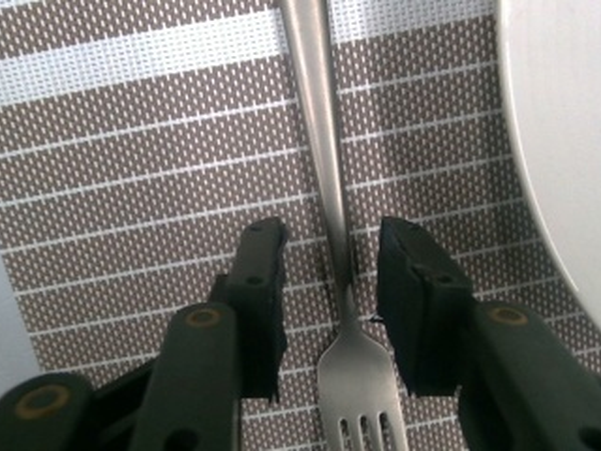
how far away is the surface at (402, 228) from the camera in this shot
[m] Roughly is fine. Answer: 0.09 m
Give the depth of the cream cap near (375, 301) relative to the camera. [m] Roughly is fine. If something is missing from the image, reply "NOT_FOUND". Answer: NOT_FOUND
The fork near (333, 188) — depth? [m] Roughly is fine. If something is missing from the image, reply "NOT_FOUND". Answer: 0.11 m
